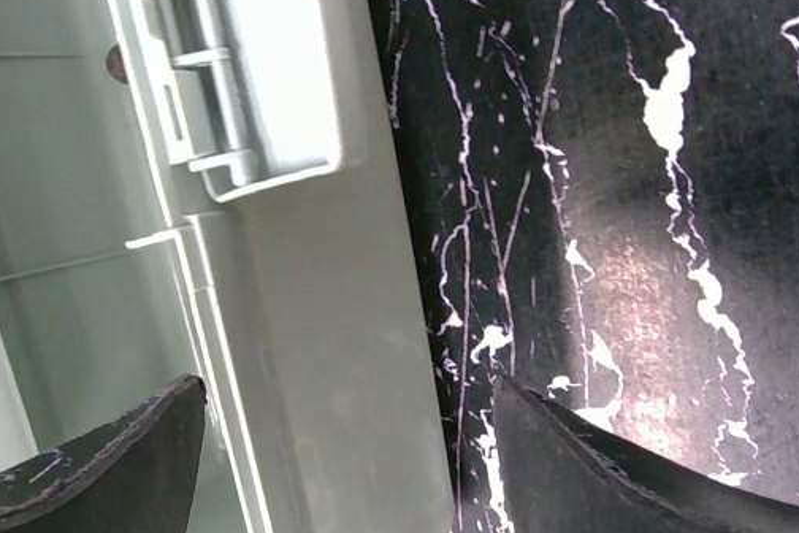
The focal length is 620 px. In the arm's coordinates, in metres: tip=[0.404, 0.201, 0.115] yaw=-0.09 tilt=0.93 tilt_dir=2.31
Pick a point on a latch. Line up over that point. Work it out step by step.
Latch: at (265, 54)
Going straight down, the gripper lands at: (553, 307)
Gap right in the picture ≈ -0.029 m
Gap up in the picture ≈ 0.078 m
Picture right, in the arm's axes = (cos(yaw), sin(yaw)) = (cos(-0.09), sin(-0.09)) = (0.996, -0.090)
Picture up, in the arm's axes = (-sin(yaw), cos(yaw)) = (0.090, 0.996)
Move = gap right · picture right + gap up · picture up = -0.029 · (0.996, -0.090) + 0.078 · (0.090, 0.996) = (-0.022, 0.080) m
Target = tip + move = (0.404, 0.201) + (-0.022, 0.080) = (0.382, 0.281) m
Distance to move = √((-0.022)² + 0.080²) = 0.083 m
Lined up before moving (within 0.02 m)? 0.083 ≥ 0.02, so no
